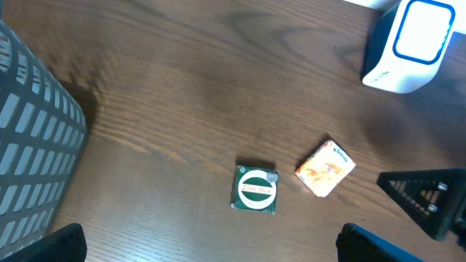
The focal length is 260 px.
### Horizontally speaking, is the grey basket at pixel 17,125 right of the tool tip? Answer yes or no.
no

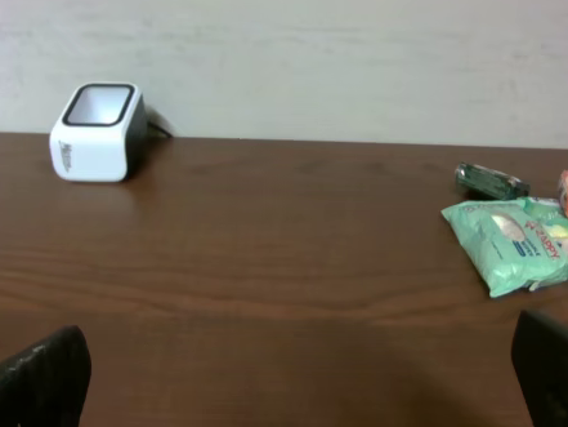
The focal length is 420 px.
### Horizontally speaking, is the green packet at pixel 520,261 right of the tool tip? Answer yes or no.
yes

